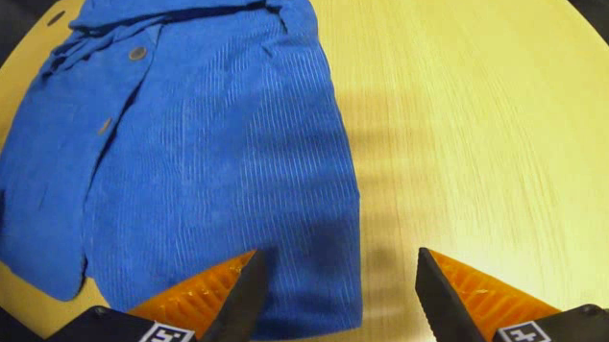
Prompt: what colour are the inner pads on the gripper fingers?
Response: The inner pads are orange.

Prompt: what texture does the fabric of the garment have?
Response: ribbed, like corduroy

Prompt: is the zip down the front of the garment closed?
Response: no zip visible, it has buttons

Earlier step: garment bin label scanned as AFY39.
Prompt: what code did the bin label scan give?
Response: The bin label scanned as AFY39.

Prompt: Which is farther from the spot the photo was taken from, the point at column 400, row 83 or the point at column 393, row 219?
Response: The point at column 400, row 83 is further away.

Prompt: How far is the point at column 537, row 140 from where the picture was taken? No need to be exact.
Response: Its depth is about 8 inches.

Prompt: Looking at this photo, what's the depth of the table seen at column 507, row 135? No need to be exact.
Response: Approximately 8 inches.

